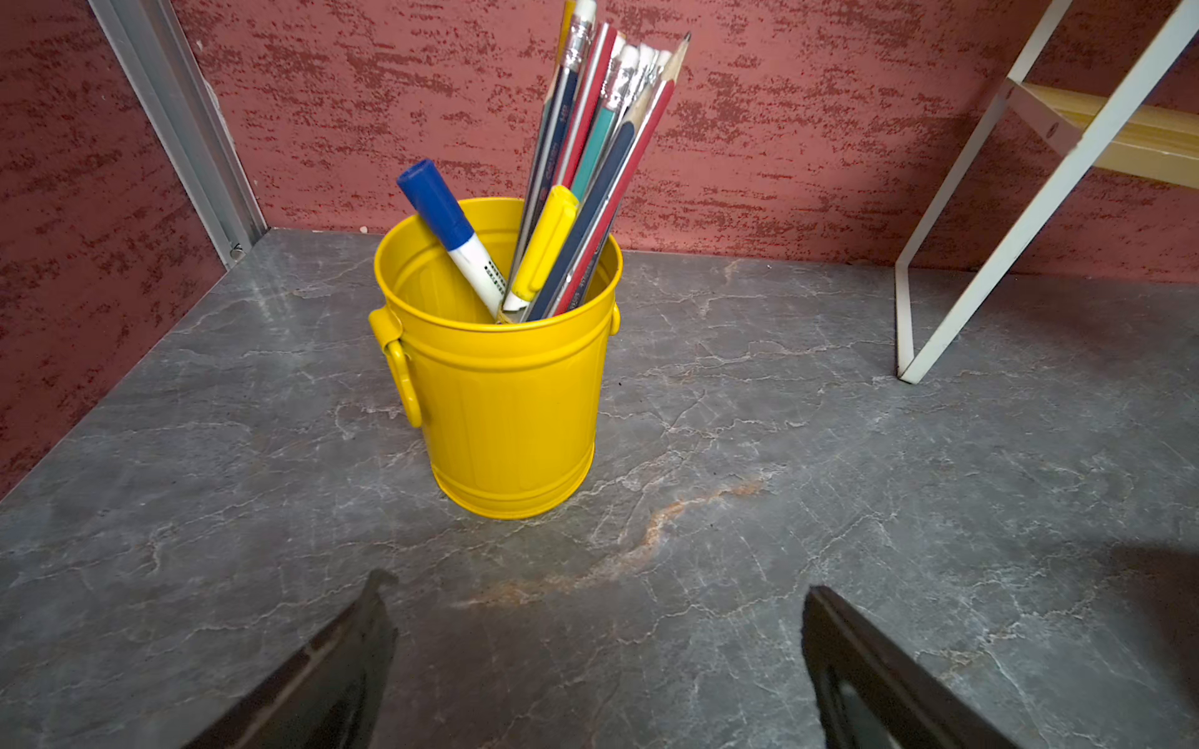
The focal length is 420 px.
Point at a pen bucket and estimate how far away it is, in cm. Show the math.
Location: (497, 386)
Endpoints: (387, 359), (600, 383)
Span in pixels = sqrt((600 - 387)^2 + (383 - 359)^2) = 214 px
Real span: about 8.3 cm
Depth = focal length * real span / span in pixels = 420 * 8.3 / 214 = 16.3 cm
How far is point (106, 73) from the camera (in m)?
0.289
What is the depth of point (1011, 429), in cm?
29.6
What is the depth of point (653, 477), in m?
0.237
